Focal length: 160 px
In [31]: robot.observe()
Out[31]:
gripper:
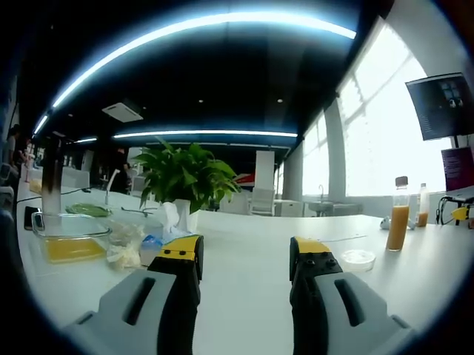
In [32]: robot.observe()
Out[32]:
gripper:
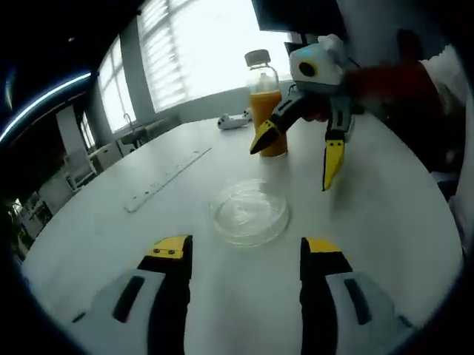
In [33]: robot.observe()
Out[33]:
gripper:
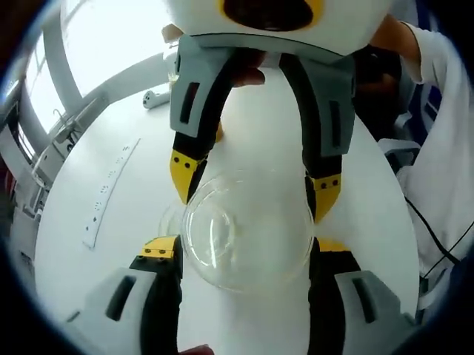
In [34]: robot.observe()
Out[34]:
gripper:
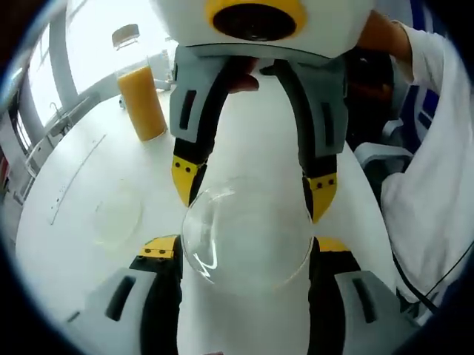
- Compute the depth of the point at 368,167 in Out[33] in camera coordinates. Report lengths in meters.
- 0.22 m, roughly.
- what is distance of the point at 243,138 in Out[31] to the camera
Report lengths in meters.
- That's 4.87 m.
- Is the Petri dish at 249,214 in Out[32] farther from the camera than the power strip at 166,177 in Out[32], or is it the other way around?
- The power strip sits farther back.
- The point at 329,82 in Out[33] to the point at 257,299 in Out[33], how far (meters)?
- roughly 0.20 m
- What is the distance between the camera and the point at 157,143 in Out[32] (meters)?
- Looks like 0.72 m.
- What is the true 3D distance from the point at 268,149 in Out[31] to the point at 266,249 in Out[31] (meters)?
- My estimate is 5.42 m.
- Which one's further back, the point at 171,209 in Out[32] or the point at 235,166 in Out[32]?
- That's the point at 235,166 in Out[32].
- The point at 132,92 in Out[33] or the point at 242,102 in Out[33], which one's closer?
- I'd say the point at 242,102 in Out[33].
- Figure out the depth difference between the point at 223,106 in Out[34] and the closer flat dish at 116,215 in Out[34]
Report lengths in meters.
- By about 0.18 m.
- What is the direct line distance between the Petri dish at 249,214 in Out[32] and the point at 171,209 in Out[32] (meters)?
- It's about 0.14 m.
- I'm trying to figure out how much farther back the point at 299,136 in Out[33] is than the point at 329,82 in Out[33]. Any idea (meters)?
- Estimated 0.21 m.
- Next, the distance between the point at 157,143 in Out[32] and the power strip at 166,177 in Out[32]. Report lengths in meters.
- About 0.48 m, straight-line.
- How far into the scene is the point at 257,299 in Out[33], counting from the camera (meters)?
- That's 0.13 m.
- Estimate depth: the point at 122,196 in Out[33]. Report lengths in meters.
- Close to 0.23 m.
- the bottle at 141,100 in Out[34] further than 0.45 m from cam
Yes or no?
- no
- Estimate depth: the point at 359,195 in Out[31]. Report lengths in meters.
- About 1.56 m.
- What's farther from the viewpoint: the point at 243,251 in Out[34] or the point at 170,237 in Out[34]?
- The point at 243,251 in Out[34] is deeper.
